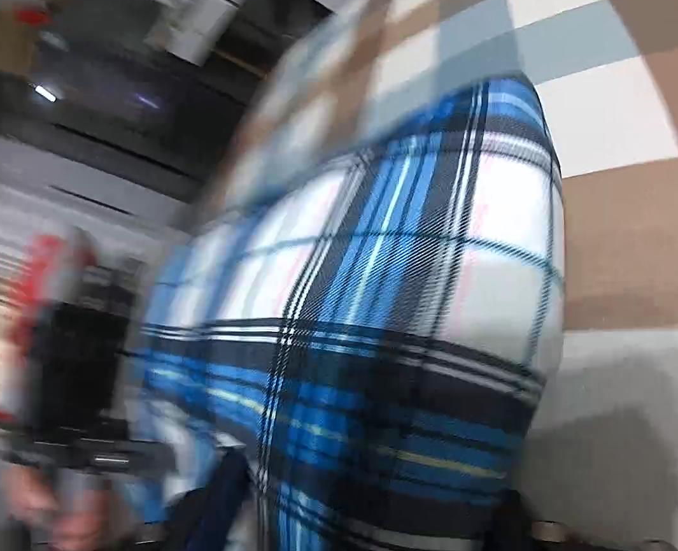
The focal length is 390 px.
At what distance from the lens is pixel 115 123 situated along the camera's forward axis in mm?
1860

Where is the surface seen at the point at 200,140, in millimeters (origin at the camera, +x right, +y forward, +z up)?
(-760, 2024, 779)

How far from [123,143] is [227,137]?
2.273 feet

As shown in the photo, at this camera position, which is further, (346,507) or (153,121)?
(153,121)

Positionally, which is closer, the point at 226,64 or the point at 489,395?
the point at 489,395

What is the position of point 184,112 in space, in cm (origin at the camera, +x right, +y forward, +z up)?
(-77.8, 180.1, 86.8)

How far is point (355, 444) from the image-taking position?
10.4 cm

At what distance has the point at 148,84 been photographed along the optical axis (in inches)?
63.04

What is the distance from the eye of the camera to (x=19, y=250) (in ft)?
7.49

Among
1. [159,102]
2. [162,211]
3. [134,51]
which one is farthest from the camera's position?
[162,211]

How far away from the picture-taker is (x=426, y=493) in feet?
0.30

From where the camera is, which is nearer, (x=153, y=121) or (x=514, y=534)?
(x=514, y=534)

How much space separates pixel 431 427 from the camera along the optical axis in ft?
0.32

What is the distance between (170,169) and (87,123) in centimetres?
64.4

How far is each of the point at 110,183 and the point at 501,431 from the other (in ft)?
9.49

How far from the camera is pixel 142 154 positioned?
2133mm

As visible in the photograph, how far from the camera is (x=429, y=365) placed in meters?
0.10

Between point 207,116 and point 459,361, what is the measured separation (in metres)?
2.06

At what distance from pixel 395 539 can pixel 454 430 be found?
35mm

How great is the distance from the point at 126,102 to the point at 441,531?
7.281 feet

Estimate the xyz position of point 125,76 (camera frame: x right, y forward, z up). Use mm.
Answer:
(-1015, 1532, 1014)

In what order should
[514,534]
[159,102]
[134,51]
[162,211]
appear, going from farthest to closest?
[162,211], [159,102], [134,51], [514,534]

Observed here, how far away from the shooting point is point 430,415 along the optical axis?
0.320 ft
